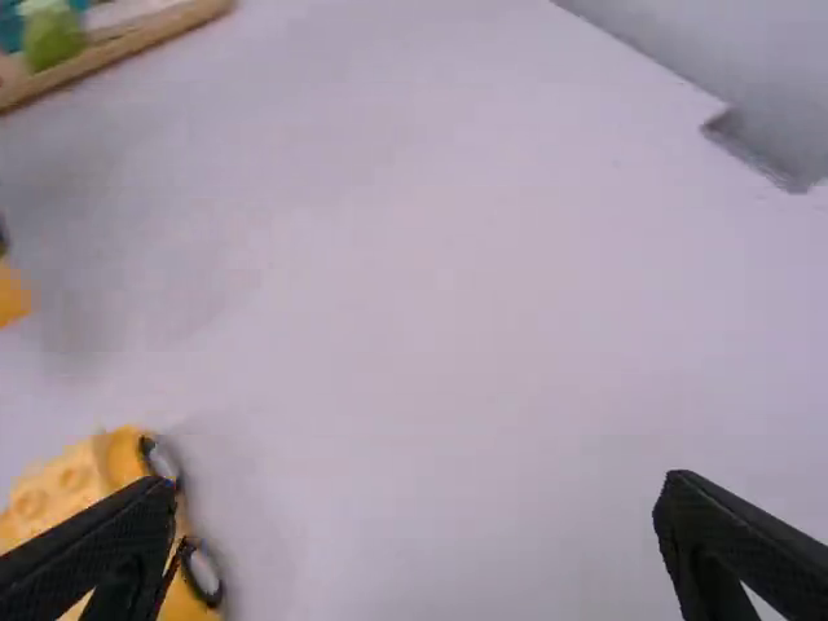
Prompt: Which half of the photo should I crop off to remove the car near (93, 468), left or right?
Response: left

Prompt: On which side should I place a label so it stays clear of the car near (93, 468), left or right?
Response: right

